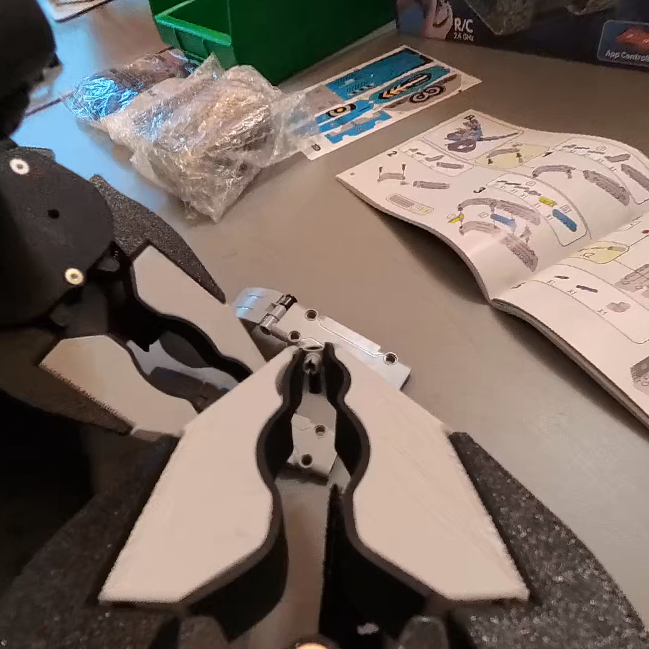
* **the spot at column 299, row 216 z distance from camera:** 0.344 m.
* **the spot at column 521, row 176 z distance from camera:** 0.289 m.
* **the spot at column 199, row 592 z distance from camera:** 0.058 m.
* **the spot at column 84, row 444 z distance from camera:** 0.234 m.
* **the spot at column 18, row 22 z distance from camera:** 0.105 m.
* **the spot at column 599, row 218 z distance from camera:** 0.262 m.
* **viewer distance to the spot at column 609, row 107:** 0.355 m.
